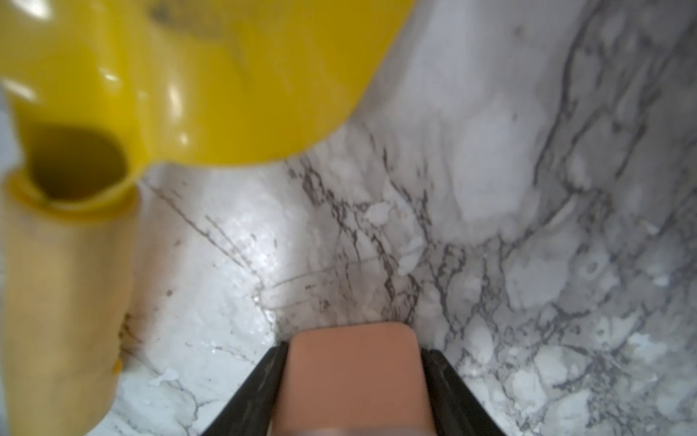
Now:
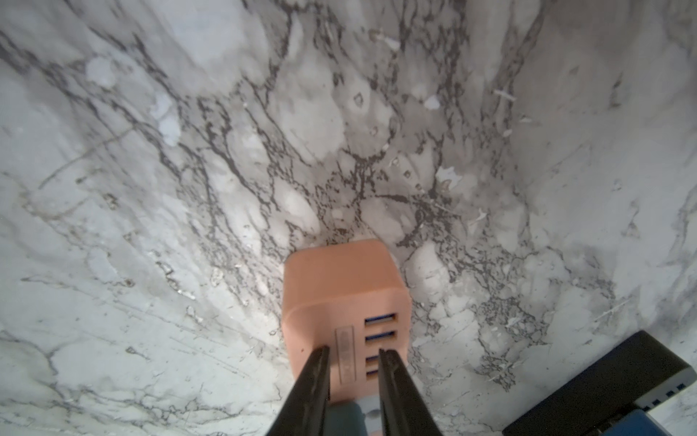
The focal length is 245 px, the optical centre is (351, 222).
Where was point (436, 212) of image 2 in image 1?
[609, 368]
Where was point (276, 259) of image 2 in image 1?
hidden
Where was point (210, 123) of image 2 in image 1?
[445, 264]
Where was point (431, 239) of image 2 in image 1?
[590, 388]
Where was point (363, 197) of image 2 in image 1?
[546, 343]
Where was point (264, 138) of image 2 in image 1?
[485, 283]
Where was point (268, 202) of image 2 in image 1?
[456, 331]
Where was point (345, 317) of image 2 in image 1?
out of view
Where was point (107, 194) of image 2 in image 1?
[324, 300]
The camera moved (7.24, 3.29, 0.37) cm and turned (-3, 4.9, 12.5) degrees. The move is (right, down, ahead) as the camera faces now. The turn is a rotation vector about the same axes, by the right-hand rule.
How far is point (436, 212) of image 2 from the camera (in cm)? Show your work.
In image 1: (609, 368)
Lens distortion: small, but non-square pixels can throw off triangulation
Estimated depth ≈ 11.4 cm
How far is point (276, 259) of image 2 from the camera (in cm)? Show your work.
In image 1: hidden, so can't triangulate
Estimated depth ≈ 10.8 cm
